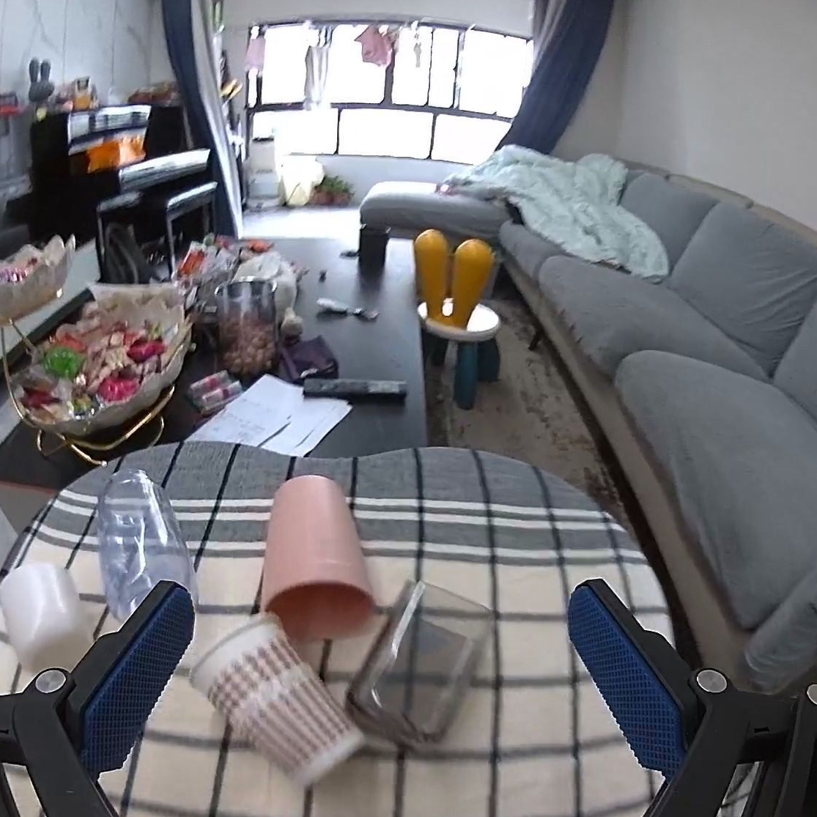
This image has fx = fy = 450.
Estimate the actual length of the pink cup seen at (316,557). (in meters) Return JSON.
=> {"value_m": 0.121}
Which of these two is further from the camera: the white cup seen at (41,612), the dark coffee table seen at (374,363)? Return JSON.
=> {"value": "dark coffee table"}
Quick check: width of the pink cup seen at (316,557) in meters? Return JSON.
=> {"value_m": 0.067}
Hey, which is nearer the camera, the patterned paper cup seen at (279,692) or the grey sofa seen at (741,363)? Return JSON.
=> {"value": "patterned paper cup"}
